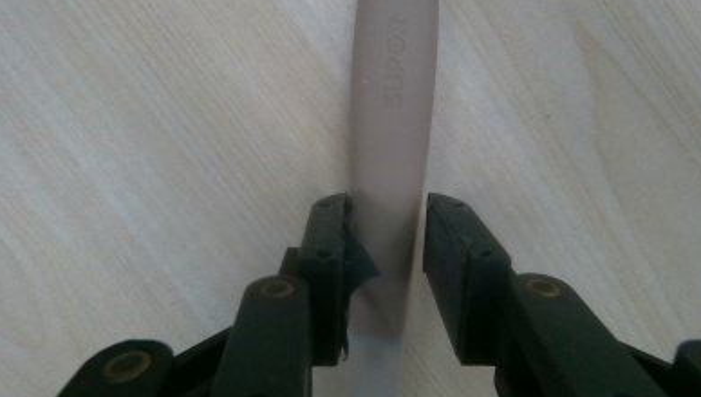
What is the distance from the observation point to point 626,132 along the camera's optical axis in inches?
4.86

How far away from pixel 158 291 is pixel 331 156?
7.2cm

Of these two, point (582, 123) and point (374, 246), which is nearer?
point (374, 246)

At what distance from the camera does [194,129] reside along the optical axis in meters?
0.123

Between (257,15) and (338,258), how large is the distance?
87mm

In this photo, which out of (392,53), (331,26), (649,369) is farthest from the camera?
(331,26)

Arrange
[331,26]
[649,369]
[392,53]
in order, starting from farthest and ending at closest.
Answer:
1. [331,26]
2. [392,53]
3. [649,369]

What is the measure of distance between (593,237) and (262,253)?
0.352 feet

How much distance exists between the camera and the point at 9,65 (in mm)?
121

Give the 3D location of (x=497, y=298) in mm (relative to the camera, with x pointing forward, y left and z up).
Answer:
(73, -27, -19)

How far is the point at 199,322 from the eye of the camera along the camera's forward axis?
12.9 centimetres

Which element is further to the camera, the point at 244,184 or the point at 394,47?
the point at 244,184

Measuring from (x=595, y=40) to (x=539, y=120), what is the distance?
1.17 inches

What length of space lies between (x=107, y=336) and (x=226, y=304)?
0.042m

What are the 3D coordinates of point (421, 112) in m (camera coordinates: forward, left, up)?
(0.090, -0.016, 0.020)

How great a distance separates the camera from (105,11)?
4.72 inches

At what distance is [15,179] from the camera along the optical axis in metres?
0.124

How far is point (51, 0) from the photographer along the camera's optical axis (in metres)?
0.120

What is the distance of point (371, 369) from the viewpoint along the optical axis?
0.105 meters

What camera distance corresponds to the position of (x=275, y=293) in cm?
6.9

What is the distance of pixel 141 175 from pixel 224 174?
27 mm

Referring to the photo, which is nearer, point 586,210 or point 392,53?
point 392,53

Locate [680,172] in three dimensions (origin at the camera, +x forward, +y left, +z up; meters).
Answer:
(0.125, -0.106, 0.008)
